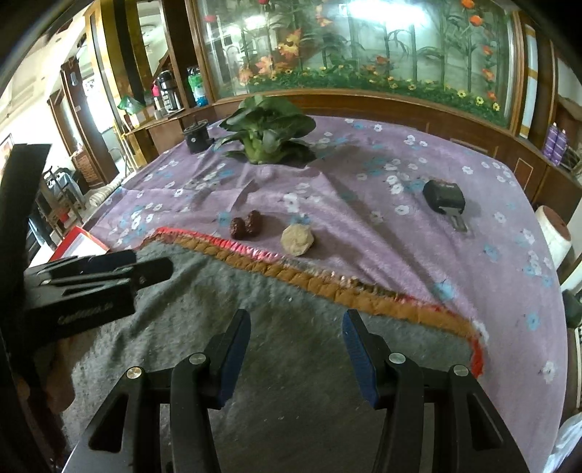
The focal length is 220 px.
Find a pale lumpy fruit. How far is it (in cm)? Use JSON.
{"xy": [297, 239], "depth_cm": 19.9}
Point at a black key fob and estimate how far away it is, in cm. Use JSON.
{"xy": [445, 198], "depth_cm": 21.8}
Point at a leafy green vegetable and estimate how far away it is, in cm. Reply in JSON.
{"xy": [267, 136], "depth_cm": 27.6}
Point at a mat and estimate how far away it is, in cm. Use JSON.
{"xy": [291, 382], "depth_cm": 14.0}
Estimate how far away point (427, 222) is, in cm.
22.3
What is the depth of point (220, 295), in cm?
18.9
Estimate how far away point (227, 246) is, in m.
0.22
